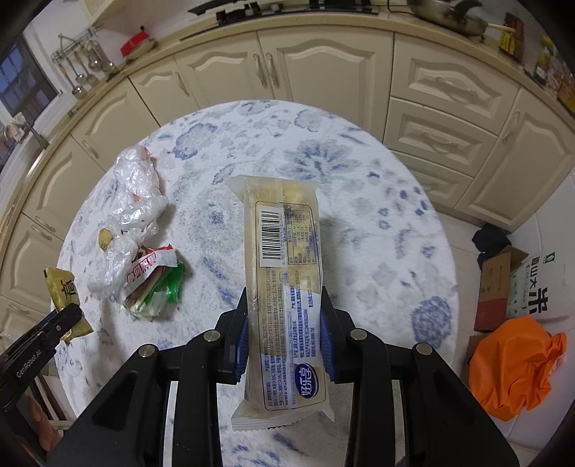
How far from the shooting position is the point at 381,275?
6.04 inches

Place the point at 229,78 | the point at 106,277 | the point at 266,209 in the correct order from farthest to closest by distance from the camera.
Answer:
1. the point at 229,78
2. the point at 106,277
3. the point at 266,209

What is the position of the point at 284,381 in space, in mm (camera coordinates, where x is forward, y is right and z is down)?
(77, 1, 60)

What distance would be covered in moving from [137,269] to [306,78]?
716mm

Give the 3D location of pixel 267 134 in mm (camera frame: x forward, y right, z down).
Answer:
(248, -18, -123)

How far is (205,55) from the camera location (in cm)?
58.3

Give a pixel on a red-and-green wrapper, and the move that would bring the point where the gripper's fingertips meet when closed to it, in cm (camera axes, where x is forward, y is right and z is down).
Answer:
(155, 284), offset (3.1, -10.7, 0.4)

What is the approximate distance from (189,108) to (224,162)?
0.92 metres

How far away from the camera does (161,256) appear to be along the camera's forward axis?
0.16 m

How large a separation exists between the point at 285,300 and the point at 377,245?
0.11m

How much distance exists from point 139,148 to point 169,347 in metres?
0.26

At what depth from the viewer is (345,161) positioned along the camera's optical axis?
0.21 m

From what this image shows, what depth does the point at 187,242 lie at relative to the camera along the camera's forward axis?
201 millimetres

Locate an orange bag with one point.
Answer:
(510,366)

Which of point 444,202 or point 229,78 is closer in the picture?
point 229,78

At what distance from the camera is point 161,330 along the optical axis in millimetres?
166

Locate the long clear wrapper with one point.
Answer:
(284,273)

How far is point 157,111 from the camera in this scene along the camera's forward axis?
959mm

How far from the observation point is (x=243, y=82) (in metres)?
0.68

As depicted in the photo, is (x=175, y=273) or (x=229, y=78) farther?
(x=229, y=78)
